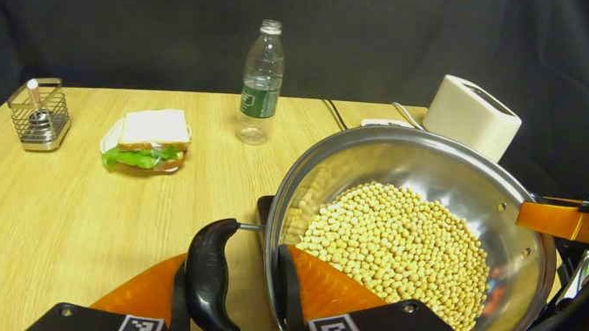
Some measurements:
From the plate seen at x=111, y=139 to the wooden table seen at x=24, y=219 it is 21.3 cm.
From the surface at x=185, y=4 to the steel pot seen at x=443, y=167 it is 60.7 cm.
From the surface at x=140, y=26 to the surface at x=125, y=168 it is 40.8 cm.
From the surface at x=194, y=191 to the surface at x=303, y=217 it is 19.6 cm.
